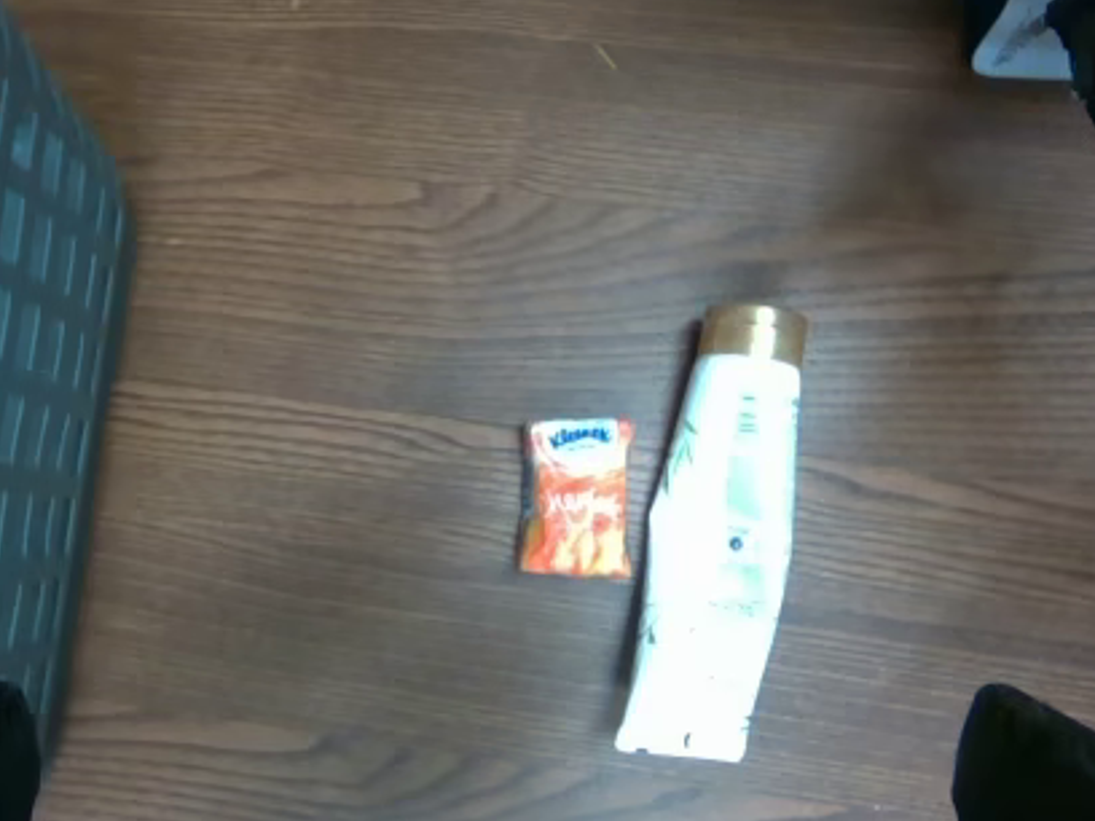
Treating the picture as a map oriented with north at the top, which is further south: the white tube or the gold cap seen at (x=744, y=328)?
the white tube
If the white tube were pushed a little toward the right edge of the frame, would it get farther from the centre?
yes
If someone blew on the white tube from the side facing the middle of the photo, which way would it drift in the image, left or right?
right
